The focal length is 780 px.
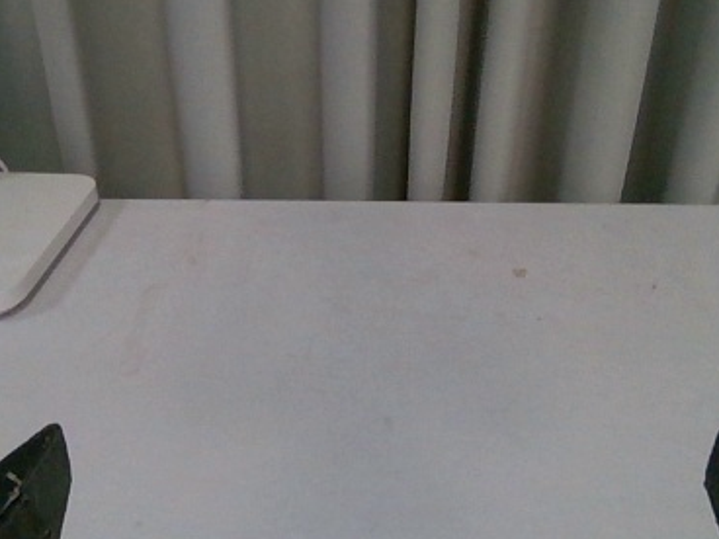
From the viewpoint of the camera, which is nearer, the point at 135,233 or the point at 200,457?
the point at 200,457

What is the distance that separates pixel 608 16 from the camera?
0.507 metres

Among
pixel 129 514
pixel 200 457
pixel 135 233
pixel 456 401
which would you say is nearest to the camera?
pixel 129 514

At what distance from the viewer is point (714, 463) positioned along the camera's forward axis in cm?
10.3

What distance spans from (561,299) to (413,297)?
0.085m

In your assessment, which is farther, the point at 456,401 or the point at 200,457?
the point at 456,401

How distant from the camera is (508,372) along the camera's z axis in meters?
0.396

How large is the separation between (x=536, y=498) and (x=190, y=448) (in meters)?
0.150

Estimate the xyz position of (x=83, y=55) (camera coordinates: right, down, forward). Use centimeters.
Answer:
(-19.8, -15.3, 54.4)

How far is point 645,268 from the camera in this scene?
1.596 ft

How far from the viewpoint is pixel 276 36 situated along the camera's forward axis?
548mm

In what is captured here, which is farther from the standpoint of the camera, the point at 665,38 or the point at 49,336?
the point at 665,38

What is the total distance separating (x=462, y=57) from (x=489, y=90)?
30mm

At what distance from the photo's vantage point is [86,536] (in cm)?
30.0

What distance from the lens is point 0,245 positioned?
1.525ft

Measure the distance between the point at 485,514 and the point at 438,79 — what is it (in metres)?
0.308

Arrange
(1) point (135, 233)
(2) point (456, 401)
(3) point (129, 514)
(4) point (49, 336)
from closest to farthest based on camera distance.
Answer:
(3) point (129, 514) → (2) point (456, 401) → (4) point (49, 336) → (1) point (135, 233)

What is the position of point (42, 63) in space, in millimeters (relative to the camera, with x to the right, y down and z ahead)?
(-232, -151, 553)

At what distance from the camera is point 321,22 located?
1.745ft

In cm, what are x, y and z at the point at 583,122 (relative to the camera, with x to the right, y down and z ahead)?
(15.4, -10.2, 55.0)

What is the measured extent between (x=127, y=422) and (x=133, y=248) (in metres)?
0.168

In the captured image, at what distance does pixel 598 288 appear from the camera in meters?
0.465

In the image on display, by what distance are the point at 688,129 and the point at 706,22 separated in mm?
72
